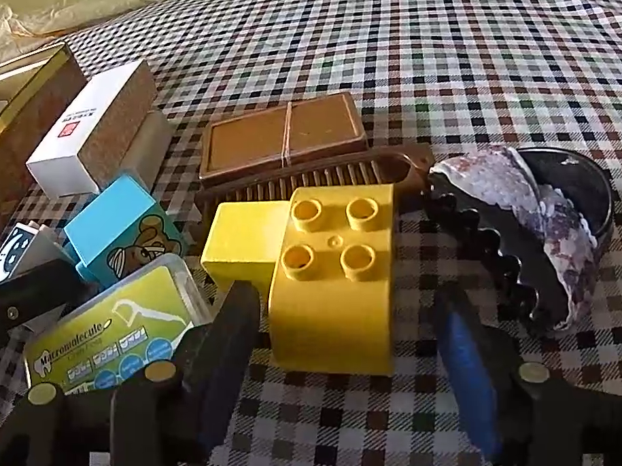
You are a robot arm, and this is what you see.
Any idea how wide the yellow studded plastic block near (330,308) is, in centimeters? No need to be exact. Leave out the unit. 3
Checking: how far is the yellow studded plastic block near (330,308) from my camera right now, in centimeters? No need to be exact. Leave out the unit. 10
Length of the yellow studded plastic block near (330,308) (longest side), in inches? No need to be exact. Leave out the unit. 2
